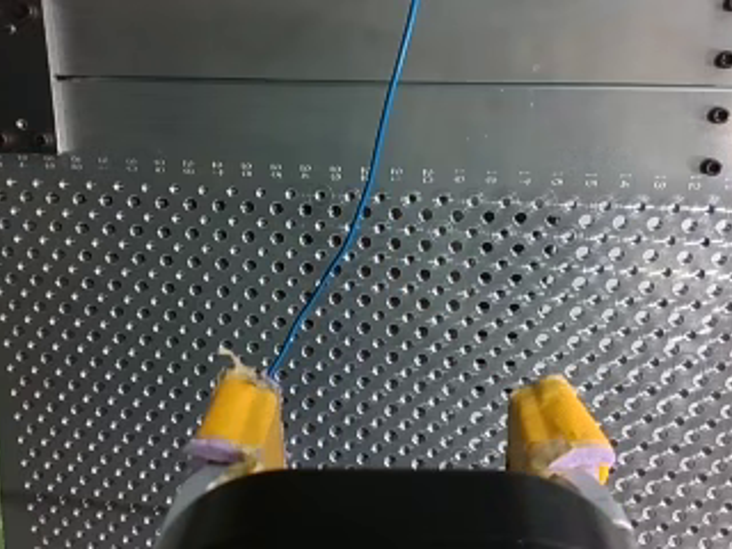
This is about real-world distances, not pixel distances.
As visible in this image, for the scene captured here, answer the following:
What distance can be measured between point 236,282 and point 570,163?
23.4cm

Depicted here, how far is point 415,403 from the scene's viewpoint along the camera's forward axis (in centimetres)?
47.7

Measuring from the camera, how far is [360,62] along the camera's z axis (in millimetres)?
427

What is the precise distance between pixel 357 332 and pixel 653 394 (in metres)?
0.199

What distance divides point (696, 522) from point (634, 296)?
0.168 metres

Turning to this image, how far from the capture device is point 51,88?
1.520ft

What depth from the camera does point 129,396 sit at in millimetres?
518

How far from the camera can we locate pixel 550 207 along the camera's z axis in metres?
0.427

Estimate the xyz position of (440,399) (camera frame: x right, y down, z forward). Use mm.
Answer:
(52, 87, 473)

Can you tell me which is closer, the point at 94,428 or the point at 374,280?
the point at 374,280

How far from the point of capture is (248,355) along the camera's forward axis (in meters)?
0.492

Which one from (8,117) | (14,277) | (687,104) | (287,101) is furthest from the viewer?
(14,277)

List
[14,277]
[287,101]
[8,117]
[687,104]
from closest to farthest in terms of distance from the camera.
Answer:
[687,104]
[287,101]
[8,117]
[14,277]

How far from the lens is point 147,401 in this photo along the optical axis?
0.515 m

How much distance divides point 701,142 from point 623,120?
4.7 centimetres

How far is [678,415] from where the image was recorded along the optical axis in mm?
445

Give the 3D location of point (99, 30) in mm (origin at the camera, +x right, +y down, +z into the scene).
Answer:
(-170, -155, 452)

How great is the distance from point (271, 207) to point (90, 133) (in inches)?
5.16

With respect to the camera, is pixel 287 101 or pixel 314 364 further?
pixel 314 364

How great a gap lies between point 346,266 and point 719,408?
260 mm

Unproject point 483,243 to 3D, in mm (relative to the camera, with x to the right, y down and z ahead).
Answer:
(76, -20, 441)

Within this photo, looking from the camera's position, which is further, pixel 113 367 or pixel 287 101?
pixel 113 367

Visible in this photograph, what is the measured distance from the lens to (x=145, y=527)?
1.788 ft
